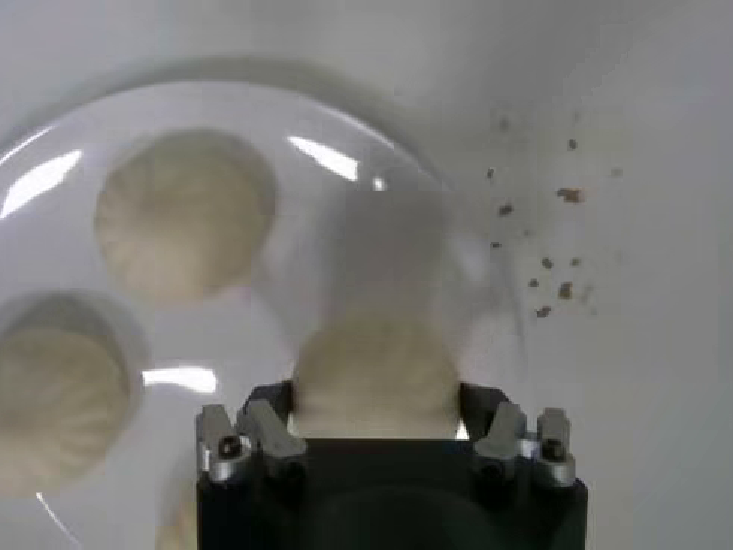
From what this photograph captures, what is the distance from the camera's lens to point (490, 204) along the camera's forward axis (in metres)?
0.306

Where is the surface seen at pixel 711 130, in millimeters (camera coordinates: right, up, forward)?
(225, 94, 323)

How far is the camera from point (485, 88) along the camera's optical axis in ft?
0.993

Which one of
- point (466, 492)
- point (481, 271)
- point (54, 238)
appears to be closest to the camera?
point (466, 492)

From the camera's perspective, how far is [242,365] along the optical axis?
0.287 m

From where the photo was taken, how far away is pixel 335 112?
0.929ft

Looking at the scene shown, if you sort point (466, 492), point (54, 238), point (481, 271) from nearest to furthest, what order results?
1. point (466, 492)
2. point (54, 238)
3. point (481, 271)

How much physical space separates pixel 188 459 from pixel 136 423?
0.121ft

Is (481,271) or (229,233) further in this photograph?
(481,271)

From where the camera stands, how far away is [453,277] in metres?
0.296

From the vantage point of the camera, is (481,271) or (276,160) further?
(481,271)

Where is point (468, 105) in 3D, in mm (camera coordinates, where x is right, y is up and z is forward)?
(62, 104, 302)

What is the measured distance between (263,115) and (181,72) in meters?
0.058

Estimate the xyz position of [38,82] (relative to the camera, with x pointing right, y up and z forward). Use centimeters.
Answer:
(-18.6, 10.8, 26.9)

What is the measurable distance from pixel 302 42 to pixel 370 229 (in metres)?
0.118

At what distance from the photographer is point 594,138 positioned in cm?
31.3

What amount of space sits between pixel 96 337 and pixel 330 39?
0.220 metres

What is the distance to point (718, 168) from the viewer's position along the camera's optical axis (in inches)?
12.80

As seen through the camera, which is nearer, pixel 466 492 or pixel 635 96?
pixel 466 492

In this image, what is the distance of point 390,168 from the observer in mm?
284

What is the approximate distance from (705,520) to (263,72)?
0.409 m

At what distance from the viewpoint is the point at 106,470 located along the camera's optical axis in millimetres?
277

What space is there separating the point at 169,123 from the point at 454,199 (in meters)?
0.170
